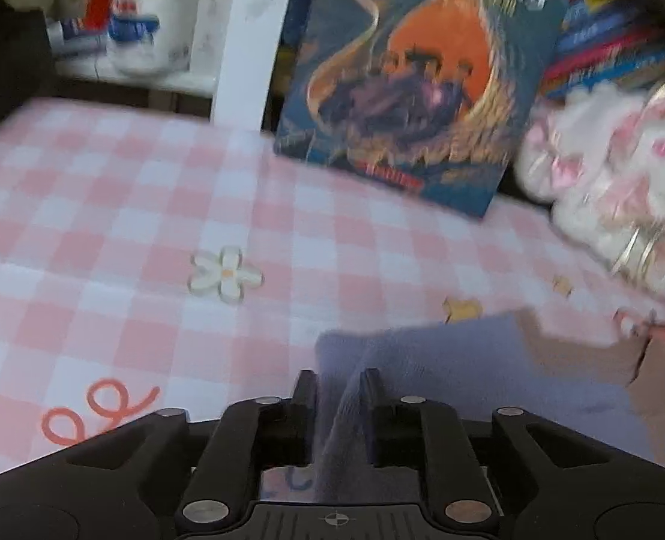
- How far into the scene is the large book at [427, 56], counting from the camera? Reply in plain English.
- That's 268 mm.
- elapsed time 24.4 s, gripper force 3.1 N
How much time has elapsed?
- 24.4 s
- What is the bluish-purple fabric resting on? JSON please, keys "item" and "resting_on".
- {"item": "bluish-purple fabric", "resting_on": "pink and white checked cloth"}
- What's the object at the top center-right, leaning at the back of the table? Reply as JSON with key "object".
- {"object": "book with a dark blue and orange illustrated cover"}
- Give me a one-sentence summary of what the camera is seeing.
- A black gripper is over a pink and white checked cloth with a bluish-purple piece of fabric on it, and there's an illustrated book, a fluffy white and pink item and some shelves behind.
